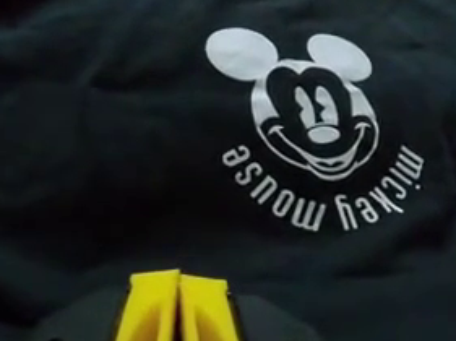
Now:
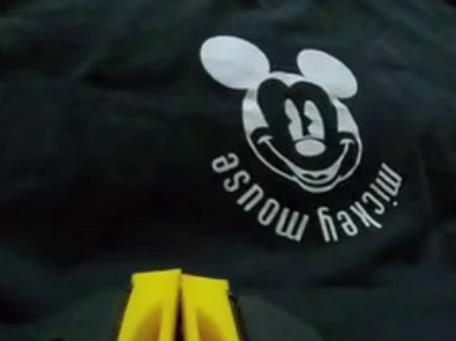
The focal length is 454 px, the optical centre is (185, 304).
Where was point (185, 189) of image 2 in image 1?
[197, 185]
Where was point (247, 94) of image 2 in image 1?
[256, 85]
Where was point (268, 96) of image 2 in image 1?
[278, 85]
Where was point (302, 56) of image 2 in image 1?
[312, 41]
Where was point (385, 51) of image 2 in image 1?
[400, 30]
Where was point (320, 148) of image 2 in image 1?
[334, 134]
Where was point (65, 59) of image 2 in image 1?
[72, 65]
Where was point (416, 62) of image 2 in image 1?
[434, 39]
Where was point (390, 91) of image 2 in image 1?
[407, 71]
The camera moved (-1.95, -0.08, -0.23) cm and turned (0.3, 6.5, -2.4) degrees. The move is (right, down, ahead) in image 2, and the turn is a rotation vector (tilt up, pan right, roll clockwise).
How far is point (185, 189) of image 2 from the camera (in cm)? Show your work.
Match in image 1: (197, 185)
Lens distortion: small
With the camera's turn undone = (197, 185) rotated by (-0.3, -6.5, 2.4) degrees = (150, 187)
Disparity in x = 150 - 185 = -35 px
Pixels from centre = 150 - 185 = -35 px
Depth = (focal length * move right - pixels from centre * move ahead) / disparity = (454 * (-1.95) - (-35) * (-0.23)) / (-35) = (-885.3 - 8.05) / (-35) = -893.35 / (-35) = 25.5 cm
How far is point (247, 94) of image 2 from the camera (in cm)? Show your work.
Match in image 1: (256, 85)
Lens distortion: too large to triangulate
Depth by eye ≈ 26.5 cm
